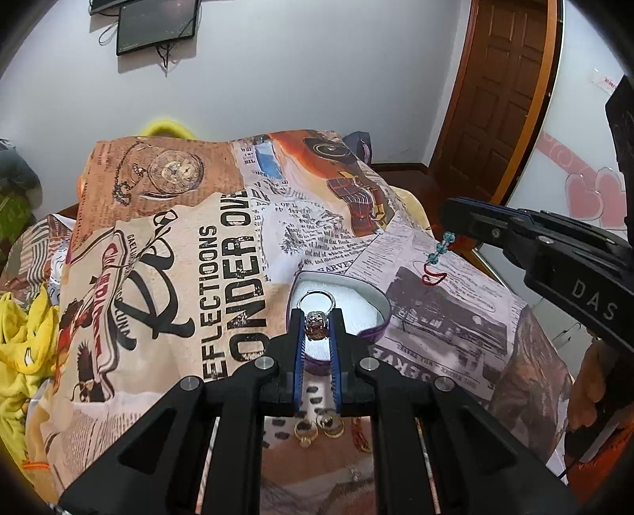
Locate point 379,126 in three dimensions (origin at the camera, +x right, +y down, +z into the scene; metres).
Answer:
(0.456, -0.948, 1.578)

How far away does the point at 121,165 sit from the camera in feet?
1.245

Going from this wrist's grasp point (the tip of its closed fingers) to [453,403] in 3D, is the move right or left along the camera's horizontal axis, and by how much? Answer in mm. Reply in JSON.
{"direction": "right", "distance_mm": 41}

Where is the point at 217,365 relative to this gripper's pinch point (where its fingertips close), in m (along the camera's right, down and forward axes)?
(-0.088, 0.062, 0.056)

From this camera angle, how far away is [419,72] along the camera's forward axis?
4.336 feet

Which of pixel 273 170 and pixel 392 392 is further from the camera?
pixel 273 170

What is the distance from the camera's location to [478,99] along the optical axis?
1275mm

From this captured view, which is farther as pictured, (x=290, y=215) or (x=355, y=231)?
(x=355, y=231)

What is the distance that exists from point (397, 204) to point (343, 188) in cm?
12.0

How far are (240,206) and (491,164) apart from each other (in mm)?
1859

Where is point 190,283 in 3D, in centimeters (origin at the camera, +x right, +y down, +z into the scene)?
(-14.1, 3.1, 24.2)

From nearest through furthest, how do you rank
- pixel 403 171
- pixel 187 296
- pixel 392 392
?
pixel 392 392 → pixel 187 296 → pixel 403 171

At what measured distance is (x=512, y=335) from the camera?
0.722ft

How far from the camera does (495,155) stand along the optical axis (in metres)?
1.320

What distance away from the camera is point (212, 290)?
243mm

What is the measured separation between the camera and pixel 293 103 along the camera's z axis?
47.59 inches

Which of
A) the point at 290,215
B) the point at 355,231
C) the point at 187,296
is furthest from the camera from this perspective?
the point at 355,231

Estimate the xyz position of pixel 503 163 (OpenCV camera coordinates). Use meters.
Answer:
(1.342, -0.661, 1.279)

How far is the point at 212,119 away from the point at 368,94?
1005 millimetres

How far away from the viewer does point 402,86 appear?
1378 mm

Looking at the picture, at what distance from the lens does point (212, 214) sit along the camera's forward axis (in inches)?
12.03

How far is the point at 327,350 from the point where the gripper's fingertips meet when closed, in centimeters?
7.7

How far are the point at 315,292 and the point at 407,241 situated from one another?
0.598 ft

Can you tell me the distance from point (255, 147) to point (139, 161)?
343mm

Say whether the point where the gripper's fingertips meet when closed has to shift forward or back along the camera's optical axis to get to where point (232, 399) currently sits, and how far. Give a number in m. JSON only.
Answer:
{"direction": "back", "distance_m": 0.071}

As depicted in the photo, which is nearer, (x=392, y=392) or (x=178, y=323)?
(x=392, y=392)

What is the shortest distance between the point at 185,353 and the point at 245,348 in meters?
0.059
